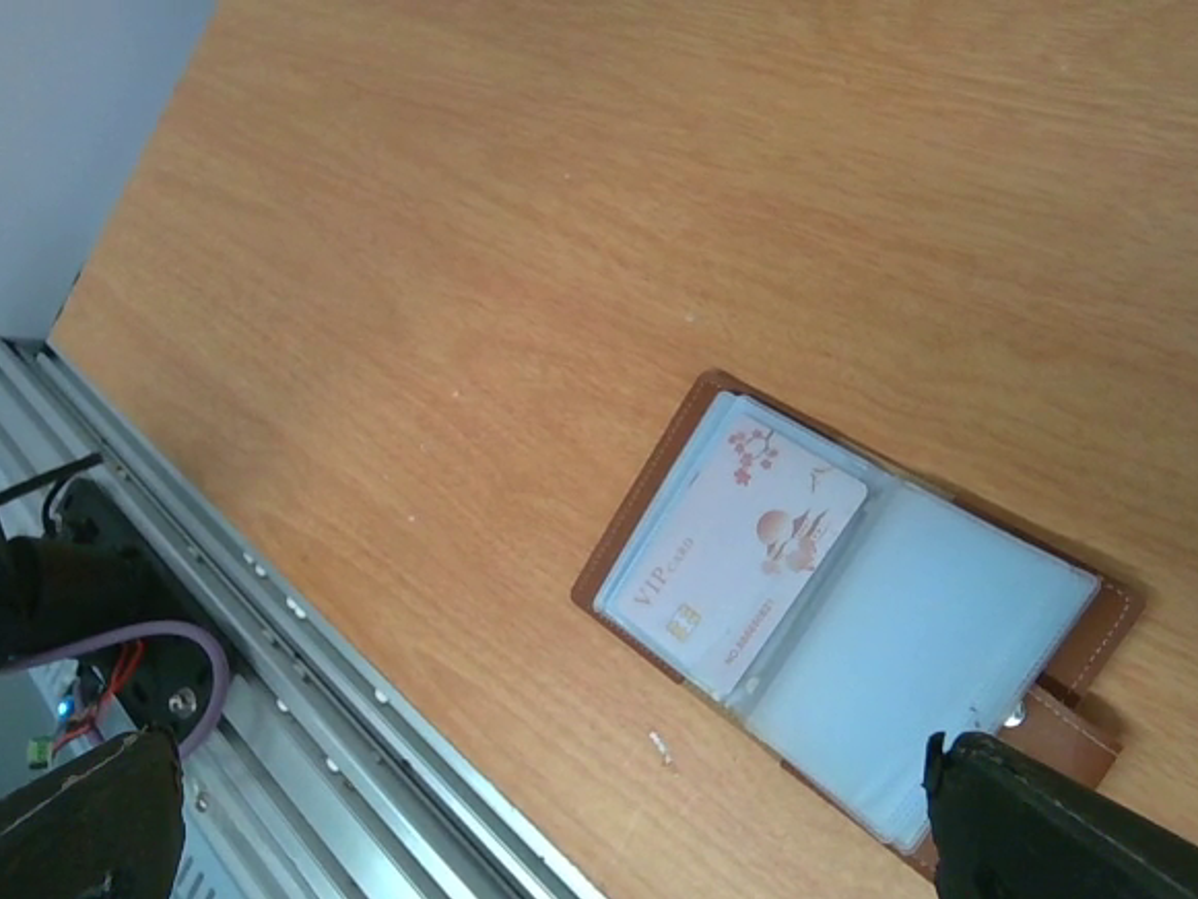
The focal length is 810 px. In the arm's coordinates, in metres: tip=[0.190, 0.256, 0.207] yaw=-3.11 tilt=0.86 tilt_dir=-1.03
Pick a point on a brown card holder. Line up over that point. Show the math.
Brown card holder: at (1054, 733)
Spot straight below the gripper: (850, 738)
Offset right in the image ≈ 0.054 m
Offset up in the image ≈ 0.002 m
Image right, in the arm's axes = (cos(yaw), sin(yaw)) = (cos(-3.11), sin(-3.11)) = (-1.000, -0.032)
Image up, in the arm's axes = (-sin(yaw), cos(yaw)) = (0.032, -1.000)
Move = offset right × image right + offset up × image up = 0.054 × (-1.000, -0.032) + 0.002 × (0.032, -1.000) = (-0.054, -0.004) m
Goal = tip + move = (0.190, 0.256) + (-0.054, -0.004) = (0.136, 0.252) m
Length of the move = √((-0.054)² + (-0.004)²) = 0.054 m
Lined up already (within 0.02 m)? 0.054 ≥ 0.02, so no
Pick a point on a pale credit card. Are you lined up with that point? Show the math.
Pale credit card: at (739, 545)
Spot straight below the gripper: (850, 738)
Offset right in the image ≈ -0.032 m
Offset up in the image ≈ 0.064 m
Image right, in the arm's axes = (cos(yaw), sin(yaw)) = (cos(-3.11), sin(-3.11)) = (-1.000, -0.032)
Image up, in the arm's axes = (-sin(yaw), cos(yaw)) = (0.032, -1.000)
Move = offset right × image right + offset up × image up = -0.032 × (-1.000, -0.032) + 0.064 × (0.032, -1.000) = (0.034, -0.063) m
Goal = tip + move = (0.190, 0.256) + (0.034, -0.063) = (0.224, 0.193) m
Length of the move = √(0.034² + (-0.063)²) = 0.072 m
Lined up (within 0.02 m)? 0.072 ≥ 0.02, so no
